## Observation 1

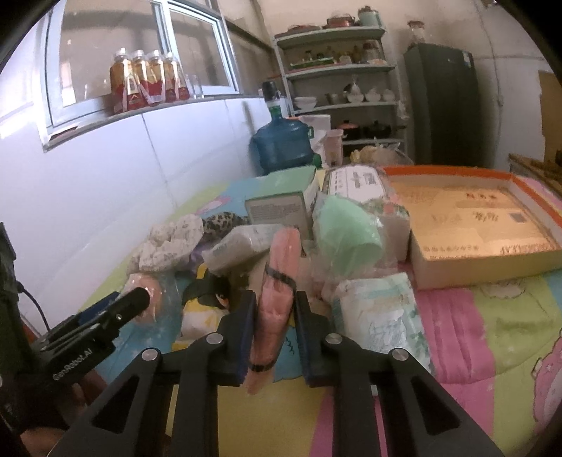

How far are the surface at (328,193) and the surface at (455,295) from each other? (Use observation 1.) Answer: Around 15.3 centimetres
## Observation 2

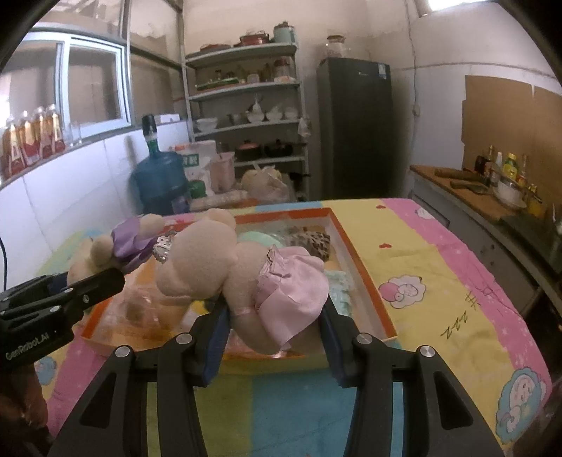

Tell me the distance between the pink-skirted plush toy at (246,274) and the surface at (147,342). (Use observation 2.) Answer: Around 16.3 centimetres
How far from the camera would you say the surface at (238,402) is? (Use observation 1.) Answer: Around 11.4 centimetres
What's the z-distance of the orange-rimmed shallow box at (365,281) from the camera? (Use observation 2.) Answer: Around 19.7 centimetres
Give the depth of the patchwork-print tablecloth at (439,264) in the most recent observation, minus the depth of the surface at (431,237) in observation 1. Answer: 3.9 centimetres
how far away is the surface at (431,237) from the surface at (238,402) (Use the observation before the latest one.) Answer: Around 23.4 centimetres
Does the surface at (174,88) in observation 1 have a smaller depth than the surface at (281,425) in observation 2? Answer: No
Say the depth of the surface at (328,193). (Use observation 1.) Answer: Around 20.6 centimetres
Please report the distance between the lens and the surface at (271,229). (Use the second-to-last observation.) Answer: Around 18.2 centimetres
